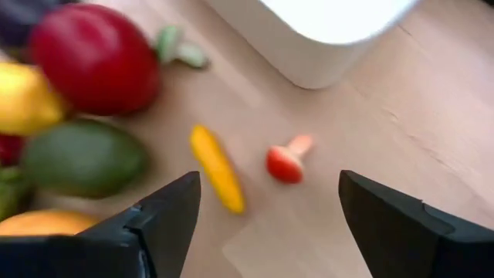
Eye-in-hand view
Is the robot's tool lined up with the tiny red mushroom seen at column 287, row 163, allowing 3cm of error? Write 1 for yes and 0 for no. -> 1
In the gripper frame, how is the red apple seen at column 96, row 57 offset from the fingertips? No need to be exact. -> Left 10cm; up 5cm; forward 5cm.
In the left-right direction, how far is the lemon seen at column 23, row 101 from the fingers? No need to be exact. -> Left 16cm.
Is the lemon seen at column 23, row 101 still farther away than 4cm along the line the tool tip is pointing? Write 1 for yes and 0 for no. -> 1
